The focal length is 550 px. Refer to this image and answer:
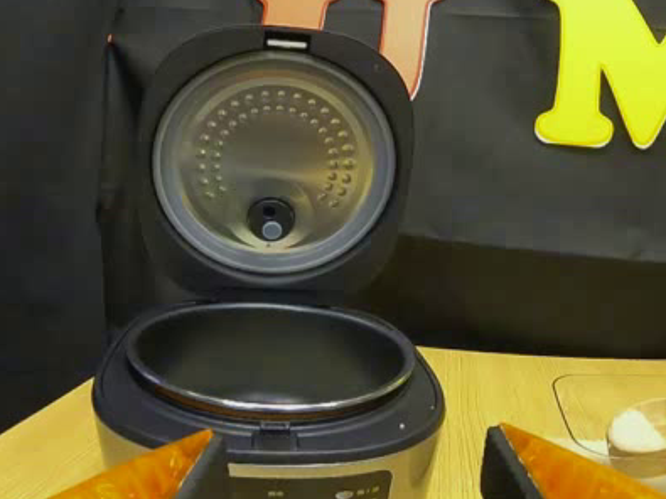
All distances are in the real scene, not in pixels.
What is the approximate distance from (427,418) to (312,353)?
15.4 centimetres

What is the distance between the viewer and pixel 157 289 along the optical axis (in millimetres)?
873

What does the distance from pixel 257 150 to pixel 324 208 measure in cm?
7.6

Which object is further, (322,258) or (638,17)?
(638,17)

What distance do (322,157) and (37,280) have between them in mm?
627

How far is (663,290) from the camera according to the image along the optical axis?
64.5 cm

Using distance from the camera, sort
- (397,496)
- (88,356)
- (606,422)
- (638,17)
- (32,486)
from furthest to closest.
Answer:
(88,356) > (638,17) > (606,422) > (32,486) > (397,496)

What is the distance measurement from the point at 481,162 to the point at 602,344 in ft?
1.164

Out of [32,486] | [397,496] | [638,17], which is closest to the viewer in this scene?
[397,496]

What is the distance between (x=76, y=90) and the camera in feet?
2.559

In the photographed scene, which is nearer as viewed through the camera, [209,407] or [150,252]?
[209,407]

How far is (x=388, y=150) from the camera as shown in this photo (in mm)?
408

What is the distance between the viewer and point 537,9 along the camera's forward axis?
2.044ft

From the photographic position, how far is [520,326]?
727mm

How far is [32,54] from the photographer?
71.3cm

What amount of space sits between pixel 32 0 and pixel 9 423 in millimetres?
811

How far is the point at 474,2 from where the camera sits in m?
0.659

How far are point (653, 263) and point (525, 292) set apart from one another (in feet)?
0.616

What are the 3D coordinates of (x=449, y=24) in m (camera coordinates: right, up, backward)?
(0.161, 0.358, -0.677)

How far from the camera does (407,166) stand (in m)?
0.417

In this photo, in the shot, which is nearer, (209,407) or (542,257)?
(209,407)

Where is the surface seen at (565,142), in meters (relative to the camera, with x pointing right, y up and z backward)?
(0.308, 0.158, -0.647)

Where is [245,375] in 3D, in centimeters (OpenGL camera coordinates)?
(-7.0, -11.3, -40.8)
